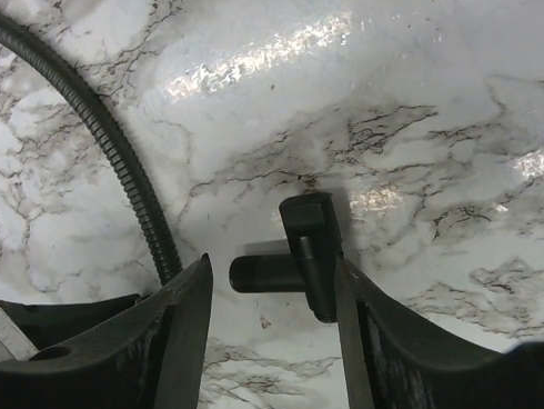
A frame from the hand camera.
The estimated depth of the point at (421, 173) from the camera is 7.7 inches.
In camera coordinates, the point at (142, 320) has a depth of 3.7 inches.
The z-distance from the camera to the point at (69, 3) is 9.2 inches.
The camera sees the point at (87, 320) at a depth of 9.3 inches.
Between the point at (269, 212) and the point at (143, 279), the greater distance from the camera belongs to the point at (143, 279).
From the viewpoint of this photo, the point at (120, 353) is 3.0 inches away.
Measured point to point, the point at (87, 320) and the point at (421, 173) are 7.4 inches apart.
